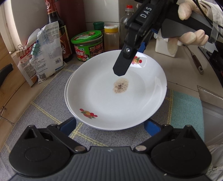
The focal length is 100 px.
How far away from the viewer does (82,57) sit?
309 millimetres

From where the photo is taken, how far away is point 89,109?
0.555 feet

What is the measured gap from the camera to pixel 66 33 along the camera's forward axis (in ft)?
0.897

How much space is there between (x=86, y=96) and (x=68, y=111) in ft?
0.179

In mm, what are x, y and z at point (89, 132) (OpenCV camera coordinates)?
(-35, 67, 170)

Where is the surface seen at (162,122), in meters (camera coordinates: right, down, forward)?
(0.099, 0.054, 0.174)

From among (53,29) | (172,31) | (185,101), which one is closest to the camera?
(172,31)

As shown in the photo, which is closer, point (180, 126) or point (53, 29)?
point (180, 126)

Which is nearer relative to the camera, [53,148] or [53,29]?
[53,148]

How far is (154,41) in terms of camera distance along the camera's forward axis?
44.7cm

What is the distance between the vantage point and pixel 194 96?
8.30 inches

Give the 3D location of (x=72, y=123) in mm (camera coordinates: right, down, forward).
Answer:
(-47, 38, 121)

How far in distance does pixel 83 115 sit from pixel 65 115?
6.9 cm

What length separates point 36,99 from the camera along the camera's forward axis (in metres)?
0.225

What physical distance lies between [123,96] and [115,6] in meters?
0.320

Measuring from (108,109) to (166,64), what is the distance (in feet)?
0.863

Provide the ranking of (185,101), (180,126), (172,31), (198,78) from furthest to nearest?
1. (198,78)
2. (185,101)
3. (180,126)
4. (172,31)

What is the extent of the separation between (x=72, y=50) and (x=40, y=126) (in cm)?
28.5

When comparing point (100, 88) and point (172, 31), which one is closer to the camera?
point (172, 31)

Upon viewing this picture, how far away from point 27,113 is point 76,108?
16.2 cm

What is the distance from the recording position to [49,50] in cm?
24.3

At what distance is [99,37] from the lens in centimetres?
27.9

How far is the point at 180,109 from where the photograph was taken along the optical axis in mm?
188
